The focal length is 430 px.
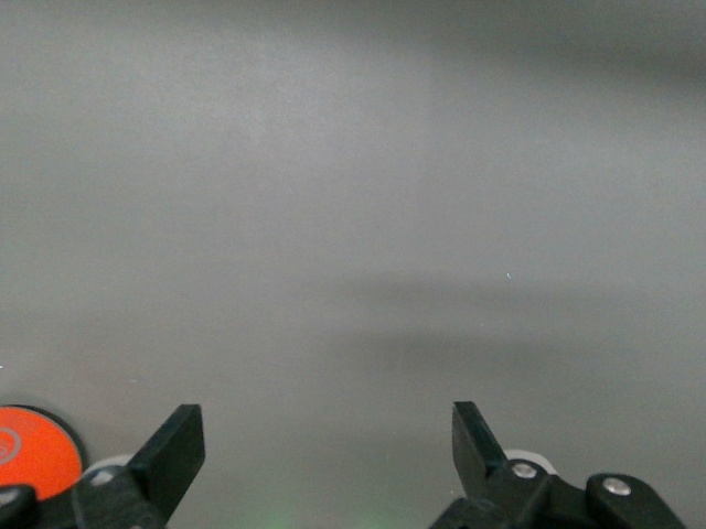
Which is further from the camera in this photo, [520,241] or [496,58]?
[520,241]

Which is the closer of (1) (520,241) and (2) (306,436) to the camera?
(1) (520,241)

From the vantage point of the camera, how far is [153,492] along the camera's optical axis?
0.118 metres

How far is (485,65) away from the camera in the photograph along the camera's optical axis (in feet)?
1.741

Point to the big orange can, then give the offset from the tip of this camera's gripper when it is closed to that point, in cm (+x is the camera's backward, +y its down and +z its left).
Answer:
[29,446], offset (-41.3, 18.0, 43.5)

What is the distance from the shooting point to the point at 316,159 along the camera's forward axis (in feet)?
1.810

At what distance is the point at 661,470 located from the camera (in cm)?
65.4

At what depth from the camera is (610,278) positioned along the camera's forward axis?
0.590 meters

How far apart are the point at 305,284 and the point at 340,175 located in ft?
0.506

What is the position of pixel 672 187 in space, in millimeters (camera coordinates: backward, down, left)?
(-565, -109, -421)

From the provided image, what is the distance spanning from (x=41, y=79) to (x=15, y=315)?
31.8cm

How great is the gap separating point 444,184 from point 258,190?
24.3 cm

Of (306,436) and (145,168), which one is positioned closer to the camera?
(145,168)

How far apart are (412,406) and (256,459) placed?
248mm

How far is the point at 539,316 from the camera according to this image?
0.600 m

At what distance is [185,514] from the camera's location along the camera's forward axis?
2.162ft

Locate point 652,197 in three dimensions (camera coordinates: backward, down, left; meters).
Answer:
(-0.568, -0.096, -0.397)

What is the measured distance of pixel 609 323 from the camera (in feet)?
1.981
